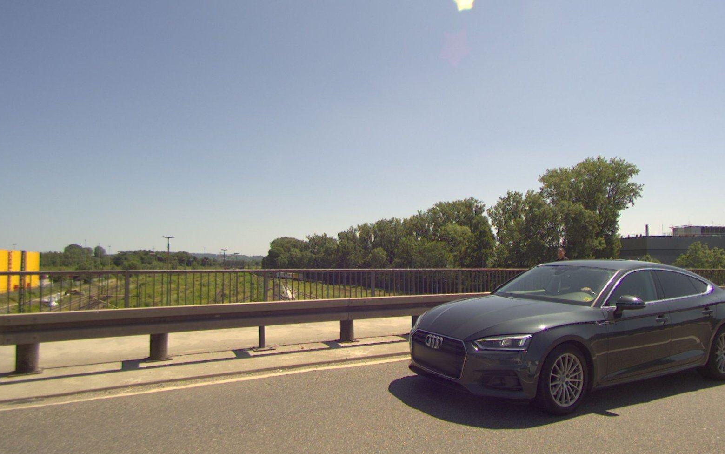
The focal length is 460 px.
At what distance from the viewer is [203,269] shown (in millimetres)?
8437

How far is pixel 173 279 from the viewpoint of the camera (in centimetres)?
833

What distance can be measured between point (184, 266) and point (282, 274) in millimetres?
1916

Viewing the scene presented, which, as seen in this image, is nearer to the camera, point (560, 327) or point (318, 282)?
point (560, 327)

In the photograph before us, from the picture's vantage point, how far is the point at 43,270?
24.1ft

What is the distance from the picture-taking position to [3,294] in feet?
23.2

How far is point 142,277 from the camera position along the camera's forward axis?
8071 mm

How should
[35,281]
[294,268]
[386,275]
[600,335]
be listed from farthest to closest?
[386,275], [294,268], [35,281], [600,335]

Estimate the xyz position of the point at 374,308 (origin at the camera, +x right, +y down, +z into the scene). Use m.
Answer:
(0.18, 1.19, 6.90)

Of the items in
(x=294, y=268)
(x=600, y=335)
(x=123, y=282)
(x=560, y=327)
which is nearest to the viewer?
(x=560, y=327)

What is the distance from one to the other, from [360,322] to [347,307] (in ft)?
5.92

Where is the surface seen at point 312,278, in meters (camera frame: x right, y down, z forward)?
(-1.05, 1.04, 9.68)

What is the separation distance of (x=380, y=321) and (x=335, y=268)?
1.93m

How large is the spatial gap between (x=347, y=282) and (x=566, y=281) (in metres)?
4.91

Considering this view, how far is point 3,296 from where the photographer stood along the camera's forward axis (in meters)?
7.08

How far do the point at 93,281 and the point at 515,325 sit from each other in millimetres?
6940

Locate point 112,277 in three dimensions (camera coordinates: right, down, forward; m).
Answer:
(-4.29, 0.83, 7.84)

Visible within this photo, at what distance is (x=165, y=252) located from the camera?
4739 centimetres

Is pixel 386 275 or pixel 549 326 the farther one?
pixel 386 275

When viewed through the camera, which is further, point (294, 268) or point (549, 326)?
point (294, 268)

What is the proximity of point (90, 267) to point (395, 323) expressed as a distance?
5317 mm

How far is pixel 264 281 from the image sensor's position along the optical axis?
9170 mm

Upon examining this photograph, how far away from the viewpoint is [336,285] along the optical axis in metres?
10.1
